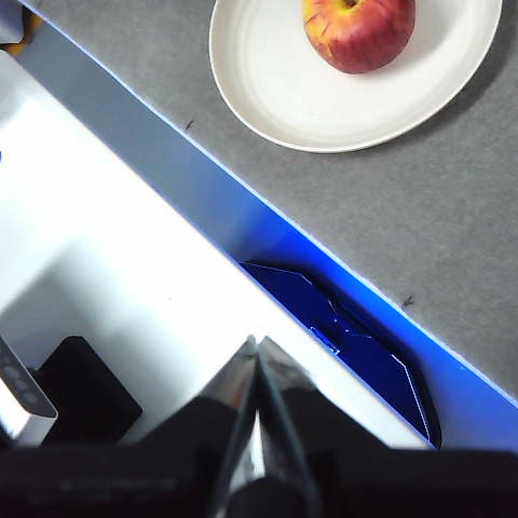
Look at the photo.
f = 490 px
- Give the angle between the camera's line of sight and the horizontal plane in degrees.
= 69
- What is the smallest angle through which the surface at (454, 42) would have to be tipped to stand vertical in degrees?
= 66
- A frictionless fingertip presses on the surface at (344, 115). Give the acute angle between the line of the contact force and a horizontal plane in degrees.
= 88
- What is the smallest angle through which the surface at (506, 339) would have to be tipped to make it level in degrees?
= 0
